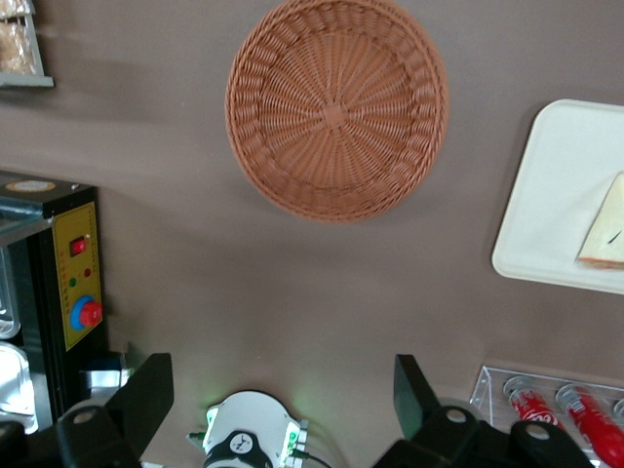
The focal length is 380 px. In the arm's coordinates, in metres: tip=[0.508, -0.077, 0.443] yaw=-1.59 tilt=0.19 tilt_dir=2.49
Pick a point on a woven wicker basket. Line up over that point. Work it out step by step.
Woven wicker basket: pixel (336, 99)
Going straight down, the gripper lands at: (336, 184)
Gap right in the picture ~ 0.001 m
Gap up in the picture ~ 0.121 m
Picture right, in the arm's axes = (cos(yaw), sin(yaw)) = (cos(-1.59), sin(-1.59)) = (-0.019, -1.000)
Picture up, in the arm's axes = (-sin(yaw), cos(yaw)) = (1.000, -0.019)
Move = gap right * picture right + gap up * picture up = 0.001 * (-0.019, -1.000) + 0.121 * (1.000, -0.019) = (0.121, -0.003) m
New position = tip + move = (0.508, -0.077) + (0.121, -0.003) = (0.629, -0.080) m
Length of the move = sqrt(0.121**2 + (-0.003)**2) = 0.121 m
Already lined up (within 0.02 m)? 0.121 >= 0.02, so no
